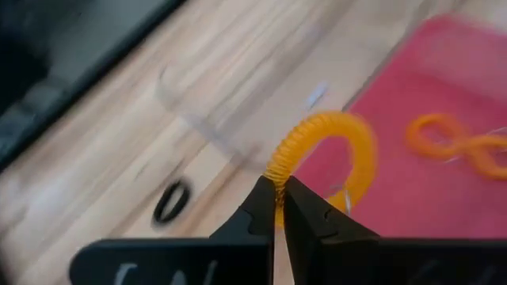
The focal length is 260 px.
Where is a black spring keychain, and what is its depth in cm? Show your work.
Location: (162, 218)
Edge pixels: (157, 224), (185, 182)
Size in pixels = √((185 - 157)² + (224 - 182)²) = 50 px
Real size ≈ 5.9 cm
Distance from the camera = focal length × real size / size in pixels = 260 × 5.9 / 50 = 30.7 cm
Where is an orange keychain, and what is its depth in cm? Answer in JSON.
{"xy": [470, 146], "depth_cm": 26.6}
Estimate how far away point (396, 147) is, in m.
0.287
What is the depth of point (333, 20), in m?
0.377
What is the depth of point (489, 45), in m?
0.250
